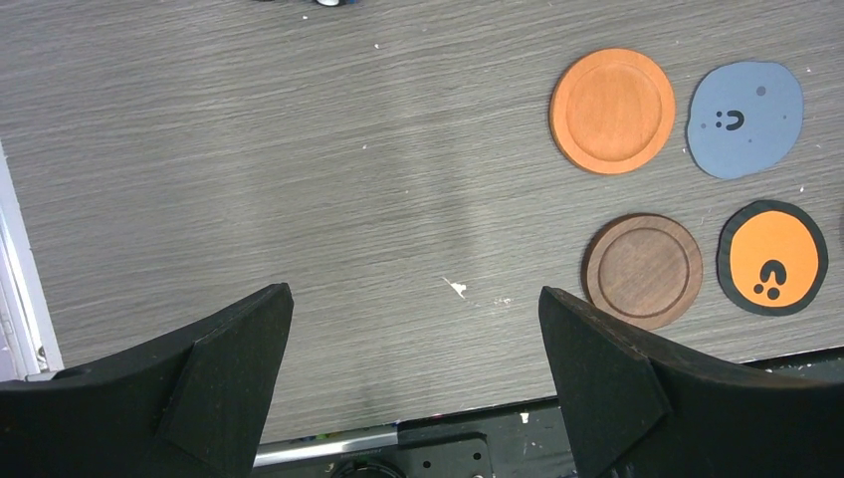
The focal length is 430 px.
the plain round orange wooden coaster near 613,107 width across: 0.091 m.
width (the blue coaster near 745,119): 0.082 m.
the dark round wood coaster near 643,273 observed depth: 0.322 m.
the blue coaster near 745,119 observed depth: 0.314 m.
